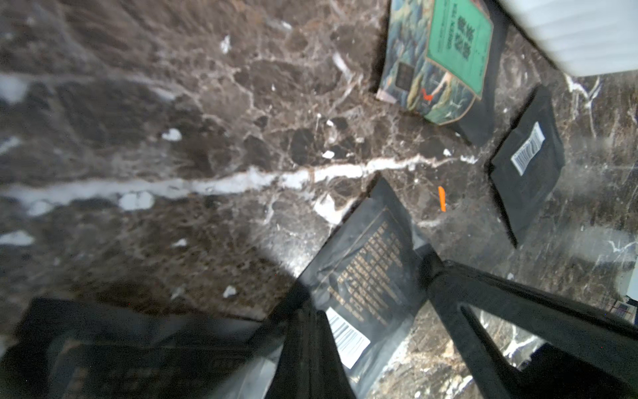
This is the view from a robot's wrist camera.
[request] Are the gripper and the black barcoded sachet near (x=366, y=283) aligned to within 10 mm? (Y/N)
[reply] N
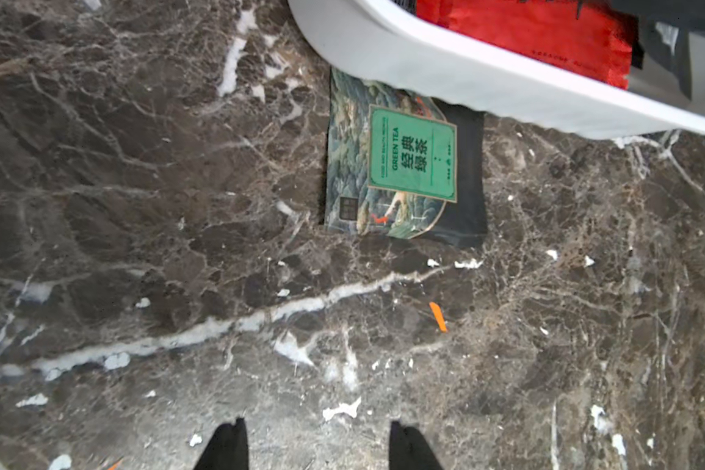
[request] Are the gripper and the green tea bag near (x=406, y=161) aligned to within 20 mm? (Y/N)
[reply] N
